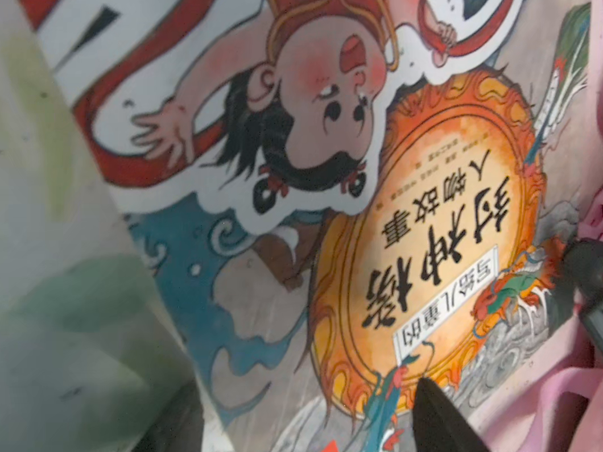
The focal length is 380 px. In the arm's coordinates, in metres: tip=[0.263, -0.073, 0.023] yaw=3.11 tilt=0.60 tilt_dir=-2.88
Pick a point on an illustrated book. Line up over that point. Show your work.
Illustrated book: at (304, 100)
Spot straight below the gripper: (275, 365)
Offset right in the image ≈ 0.009 m
Offset up in the image ≈ 0.065 m
Image right, in the arm's axes = (cos(yaw), sin(yaw)) = (cos(3.11), sin(3.11)) = (-1.000, 0.032)
Image up, in the arm's axes = (-sin(yaw), cos(yaw)) = (-0.032, -1.000)
Move = offset right · image right + offset up · image up = 0.009 · (-1.000, 0.032) + 0.065 · (-0.032, -1.000) = (-0.011, -0.065) m
Target = tip + move = (0.263, -0.073) + (-0.011, -0.065) = (0.252, -0.138) m
Length of the move = √((-0.011)² + (-0.065)²) = 0.066 m
Lined up already (within 0.02 m)? 0.066 ≥ 0.02, so no
